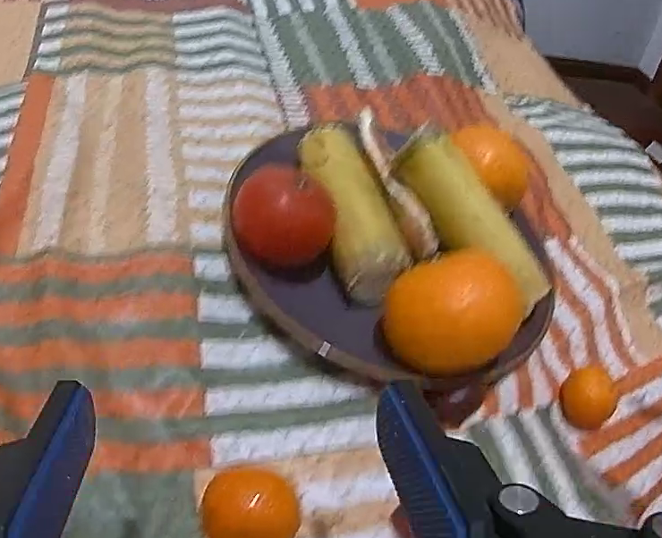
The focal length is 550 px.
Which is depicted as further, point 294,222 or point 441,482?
point 294,222

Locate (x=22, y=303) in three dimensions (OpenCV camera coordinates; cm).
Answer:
(-14.7, 1.8, 23.5)

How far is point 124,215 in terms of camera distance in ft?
0.938

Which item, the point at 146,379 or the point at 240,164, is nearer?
the point at 146,379

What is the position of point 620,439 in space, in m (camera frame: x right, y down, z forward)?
(0.164, 0.094, 0.266)

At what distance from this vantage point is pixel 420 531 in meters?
0.089

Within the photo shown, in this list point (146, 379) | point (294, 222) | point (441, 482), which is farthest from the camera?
point (294, 222)

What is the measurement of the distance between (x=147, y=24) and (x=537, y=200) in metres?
0.353

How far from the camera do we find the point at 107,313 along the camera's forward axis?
0.245 m

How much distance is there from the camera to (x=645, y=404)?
0.284 meters

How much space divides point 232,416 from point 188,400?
21 millimetres

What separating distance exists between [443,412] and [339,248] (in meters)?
0.094

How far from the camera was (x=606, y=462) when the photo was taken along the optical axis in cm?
25.4

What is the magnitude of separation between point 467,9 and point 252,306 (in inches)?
18.03

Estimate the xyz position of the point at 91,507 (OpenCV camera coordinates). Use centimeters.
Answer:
(-9.1, 9.6, 18.8)

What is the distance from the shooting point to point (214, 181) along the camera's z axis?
0.320 m

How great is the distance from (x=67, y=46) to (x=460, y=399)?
38.9cm

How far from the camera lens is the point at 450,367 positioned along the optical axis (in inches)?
9.18

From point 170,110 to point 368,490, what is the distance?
11.08 inches

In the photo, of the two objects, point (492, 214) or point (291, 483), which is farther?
point (492, 214)

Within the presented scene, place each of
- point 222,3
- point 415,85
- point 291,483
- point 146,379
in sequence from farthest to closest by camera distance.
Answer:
point 222,3
point 415,85
point 146,379
point 291,483

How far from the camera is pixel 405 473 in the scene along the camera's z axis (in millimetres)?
100

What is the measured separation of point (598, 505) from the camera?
0.233 meters
